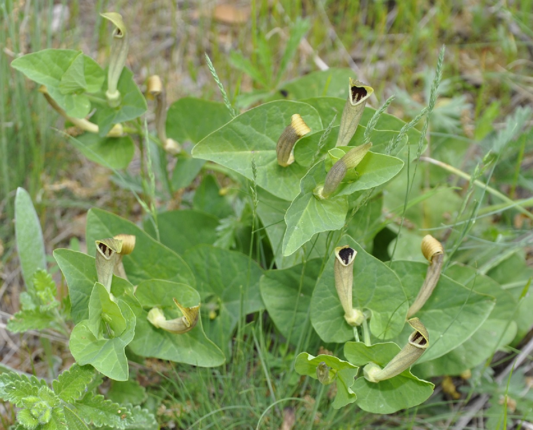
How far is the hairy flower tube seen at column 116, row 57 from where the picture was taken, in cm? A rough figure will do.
32 centimeters
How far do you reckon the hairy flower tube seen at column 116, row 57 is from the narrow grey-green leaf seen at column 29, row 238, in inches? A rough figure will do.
4 inches
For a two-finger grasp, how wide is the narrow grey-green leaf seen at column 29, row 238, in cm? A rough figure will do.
1 centimeter
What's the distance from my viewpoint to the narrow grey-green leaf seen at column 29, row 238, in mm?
343 millimeters
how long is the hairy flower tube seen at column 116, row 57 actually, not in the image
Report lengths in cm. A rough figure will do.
4 centimeters
